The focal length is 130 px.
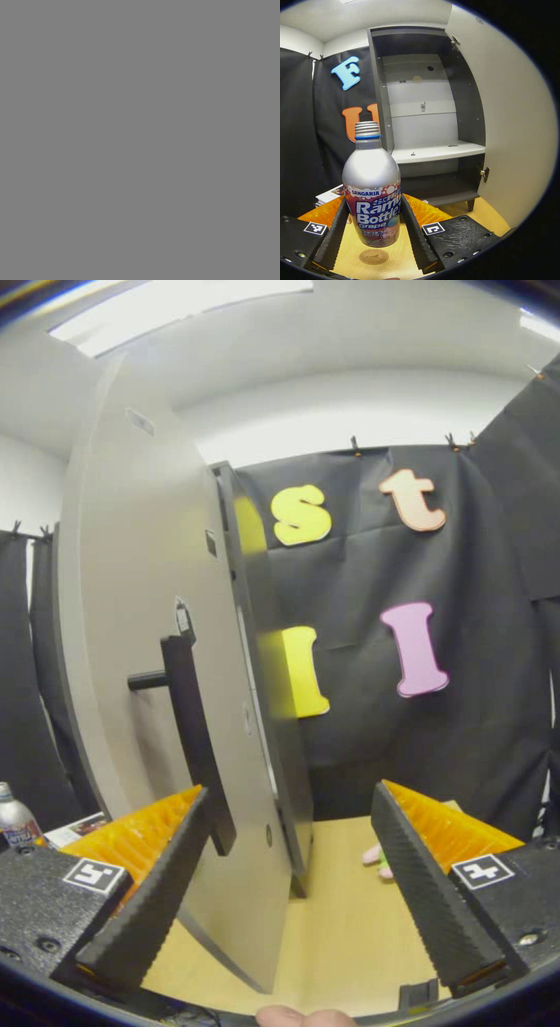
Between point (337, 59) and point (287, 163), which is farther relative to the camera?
point (337, 59)

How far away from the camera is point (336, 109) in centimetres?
71.8

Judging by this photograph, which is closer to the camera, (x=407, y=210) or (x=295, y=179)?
(x=407, y=210)

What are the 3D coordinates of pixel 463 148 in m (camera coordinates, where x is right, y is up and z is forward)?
(0.157, -0.032, 0.426)

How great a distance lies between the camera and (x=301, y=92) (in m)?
0.53

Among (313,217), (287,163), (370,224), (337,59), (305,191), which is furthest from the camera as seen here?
(337,59)

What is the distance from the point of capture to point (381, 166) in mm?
101

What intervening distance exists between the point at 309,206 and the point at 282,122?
0.74 m

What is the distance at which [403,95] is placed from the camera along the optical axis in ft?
1.91

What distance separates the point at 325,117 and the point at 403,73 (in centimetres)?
65.8

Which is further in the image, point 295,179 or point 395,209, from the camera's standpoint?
point 295,179

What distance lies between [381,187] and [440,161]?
55.0 centimetres

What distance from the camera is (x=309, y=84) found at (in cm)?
59.6

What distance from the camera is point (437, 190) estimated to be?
1.519 feet

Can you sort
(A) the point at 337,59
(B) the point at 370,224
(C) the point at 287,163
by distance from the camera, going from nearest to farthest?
(B) the point at 370,224 → (C) the point at 287,163 → (A) the point at 337,59

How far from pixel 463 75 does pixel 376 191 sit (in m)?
0.55

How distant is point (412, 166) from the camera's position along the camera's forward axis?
23.64 inches

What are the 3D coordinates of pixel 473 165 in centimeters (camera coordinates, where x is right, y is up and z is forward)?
(22.9, -11.2, 47.9)

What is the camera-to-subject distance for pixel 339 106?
72.2cm

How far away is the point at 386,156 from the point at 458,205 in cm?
56.5

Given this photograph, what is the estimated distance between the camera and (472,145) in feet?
1.54

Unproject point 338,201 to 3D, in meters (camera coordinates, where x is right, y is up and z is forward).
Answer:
(-0.083, -0.079, 0.099)

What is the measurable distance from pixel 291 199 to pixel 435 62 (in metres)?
1.37
